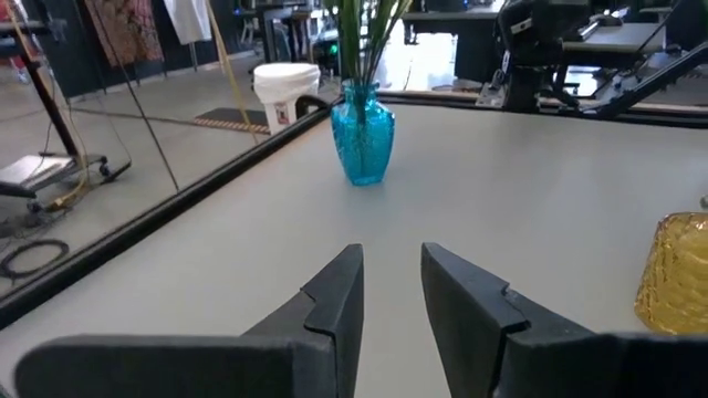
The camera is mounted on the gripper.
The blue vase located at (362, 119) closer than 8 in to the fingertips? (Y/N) N
